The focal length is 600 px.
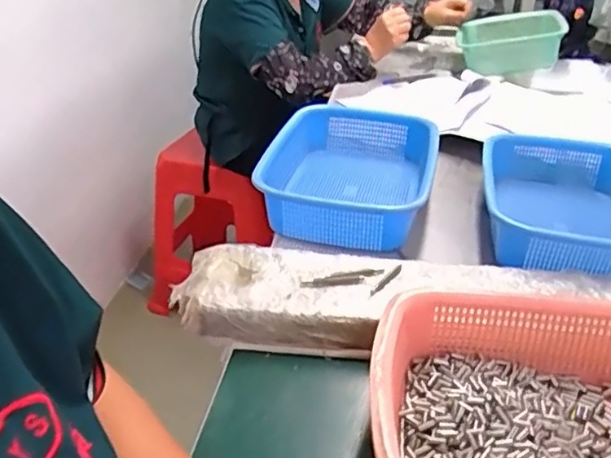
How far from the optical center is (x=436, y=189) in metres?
0.860

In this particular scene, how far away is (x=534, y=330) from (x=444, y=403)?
0.385 ft

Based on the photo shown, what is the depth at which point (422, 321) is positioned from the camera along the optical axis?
519mm

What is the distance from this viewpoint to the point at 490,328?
525 millimetres

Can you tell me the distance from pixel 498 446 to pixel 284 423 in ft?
0.544

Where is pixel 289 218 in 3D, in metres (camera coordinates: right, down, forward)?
(-0.018, -0.012, 0.690)

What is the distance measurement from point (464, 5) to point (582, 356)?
993mm

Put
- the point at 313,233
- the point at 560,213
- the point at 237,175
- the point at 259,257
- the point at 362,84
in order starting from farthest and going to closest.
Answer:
the point at 237,175
the point at 362,84
the point at 560,213
the point at 313,233
the point at 259,257

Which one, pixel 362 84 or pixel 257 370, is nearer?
pixel 257 370

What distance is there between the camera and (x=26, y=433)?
234 mm

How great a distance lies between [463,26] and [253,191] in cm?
62.9

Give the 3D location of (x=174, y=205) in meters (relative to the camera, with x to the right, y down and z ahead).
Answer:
(-0.344, -0.061, 1.580)

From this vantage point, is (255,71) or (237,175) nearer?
(255,71)

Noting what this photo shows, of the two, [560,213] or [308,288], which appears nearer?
[308,288]

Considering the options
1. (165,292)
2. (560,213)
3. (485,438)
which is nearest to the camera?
(485,438)

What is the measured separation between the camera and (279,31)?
121.3 cm

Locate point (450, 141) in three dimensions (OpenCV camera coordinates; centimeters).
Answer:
(22.4, -13.6, 93.1)

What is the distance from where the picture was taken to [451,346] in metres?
0.528

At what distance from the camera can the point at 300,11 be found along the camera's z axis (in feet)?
4.419

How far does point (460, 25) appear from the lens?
4.675 feet

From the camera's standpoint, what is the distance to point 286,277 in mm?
582

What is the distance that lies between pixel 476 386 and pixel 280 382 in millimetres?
164

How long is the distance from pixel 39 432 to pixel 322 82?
3.447ft
